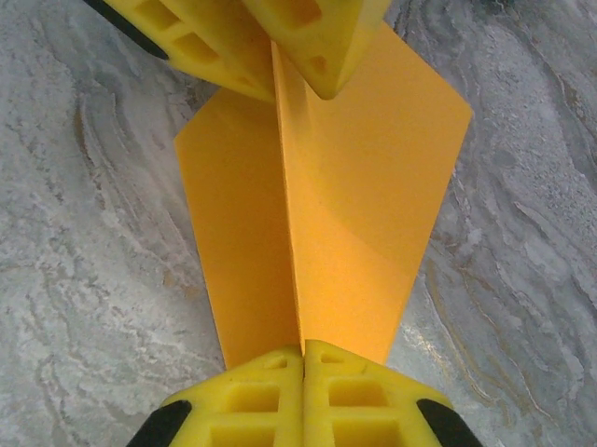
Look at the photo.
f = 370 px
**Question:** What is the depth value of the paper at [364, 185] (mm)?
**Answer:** 135

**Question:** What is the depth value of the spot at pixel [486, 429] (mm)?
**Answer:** 120

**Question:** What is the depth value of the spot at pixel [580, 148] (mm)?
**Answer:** 198

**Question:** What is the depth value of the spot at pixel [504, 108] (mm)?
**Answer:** 190

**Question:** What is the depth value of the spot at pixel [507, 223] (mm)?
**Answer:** 159

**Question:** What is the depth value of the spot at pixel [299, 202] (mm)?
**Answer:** 123

